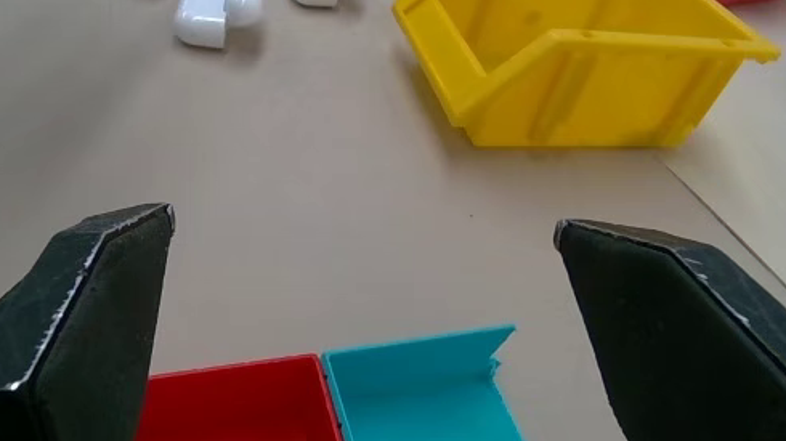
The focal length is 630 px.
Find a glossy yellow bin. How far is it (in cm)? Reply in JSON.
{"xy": [551, 45], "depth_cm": 29.0}
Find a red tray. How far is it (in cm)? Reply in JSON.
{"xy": [262, 414], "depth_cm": 19.6}
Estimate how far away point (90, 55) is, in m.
0.338
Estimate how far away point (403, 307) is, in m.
0.249
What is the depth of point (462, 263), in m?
0.272
